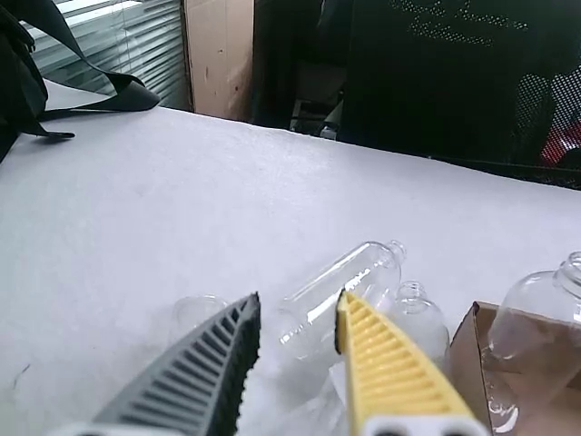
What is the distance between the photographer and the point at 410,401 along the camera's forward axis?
0.090 metres

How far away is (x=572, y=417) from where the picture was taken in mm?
234

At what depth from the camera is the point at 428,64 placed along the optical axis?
535mm
